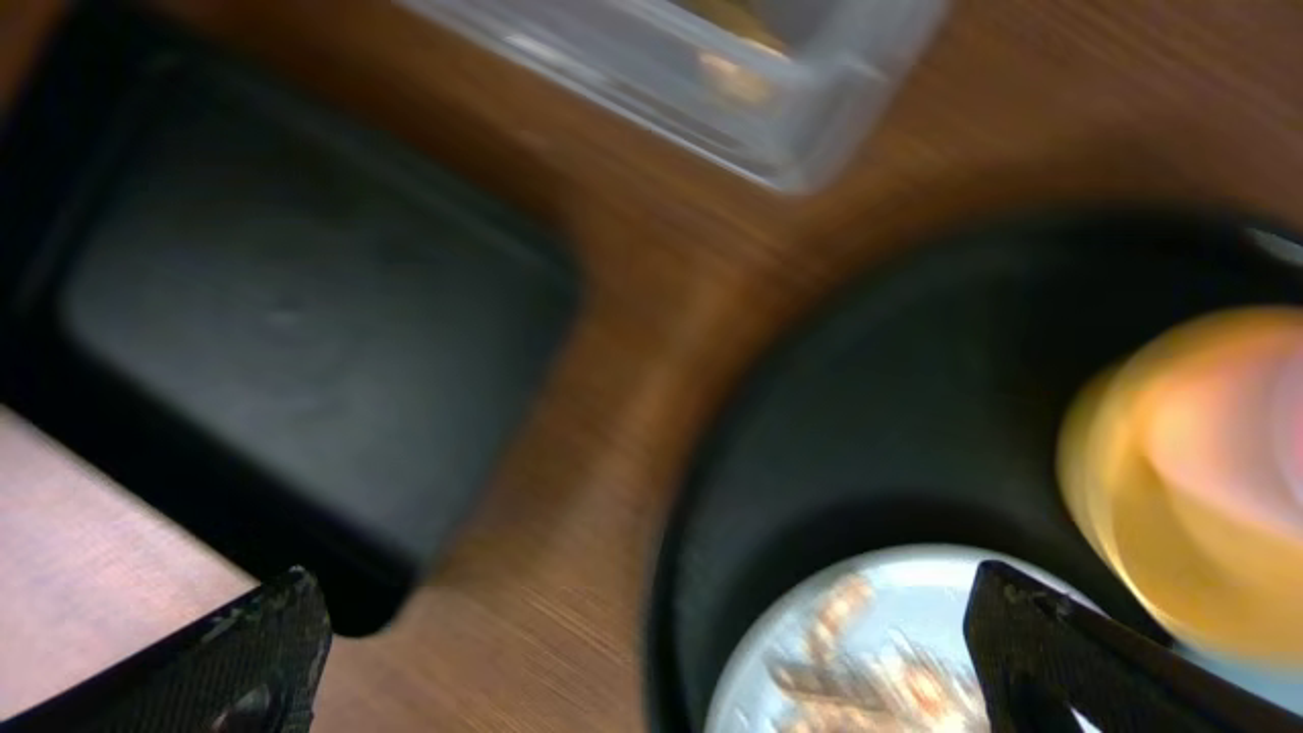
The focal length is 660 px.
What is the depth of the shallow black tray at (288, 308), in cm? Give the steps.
Physical size ≈ 19.3 cm
Edges: (134, 490), (351, 123)
Apparent size = √((351 - 134)² + (490 - 123)²) = 426 px
Distance = focal length × physical size / apparent size = 660 × 19.3 / 426 = 29.9 cm
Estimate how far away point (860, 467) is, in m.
0.29
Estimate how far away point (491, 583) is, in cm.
30.5
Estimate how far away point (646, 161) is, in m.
0.30
